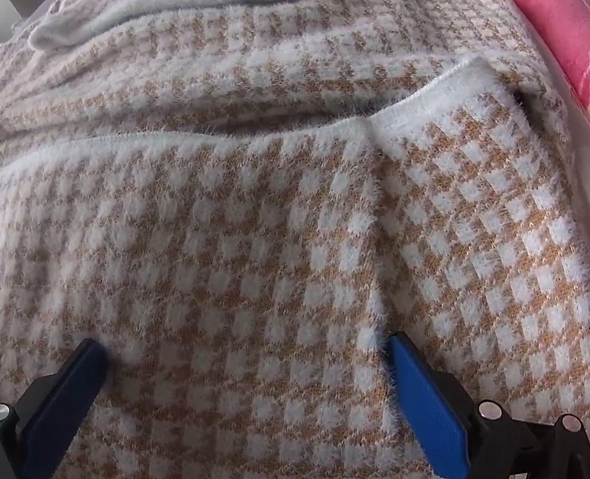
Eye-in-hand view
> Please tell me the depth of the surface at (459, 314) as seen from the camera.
approx. 0.110 m
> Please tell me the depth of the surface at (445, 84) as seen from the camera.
approx. 0.108 m
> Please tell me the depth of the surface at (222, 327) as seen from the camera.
approx. 0.109 m
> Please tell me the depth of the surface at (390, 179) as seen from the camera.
approx. 0.125 m
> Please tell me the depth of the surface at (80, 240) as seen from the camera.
approx. 0.111 m
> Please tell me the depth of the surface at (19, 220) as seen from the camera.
approx. 0.117 m
